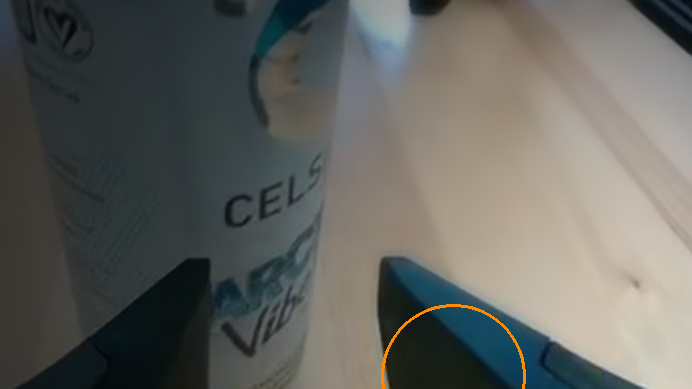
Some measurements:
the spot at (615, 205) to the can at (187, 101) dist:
23.8 cm
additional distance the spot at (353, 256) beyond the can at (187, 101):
15.4 cm
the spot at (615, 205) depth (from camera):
29.2 cm
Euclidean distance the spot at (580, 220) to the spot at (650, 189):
4.3 cm
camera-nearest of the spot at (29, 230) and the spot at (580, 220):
the spot at (29, 230)
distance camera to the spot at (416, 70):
35.8 cm
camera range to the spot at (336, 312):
22.8 cm
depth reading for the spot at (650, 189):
30.4 cm
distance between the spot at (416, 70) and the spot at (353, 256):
14.5 cm
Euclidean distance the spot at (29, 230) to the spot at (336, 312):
11.8 cm
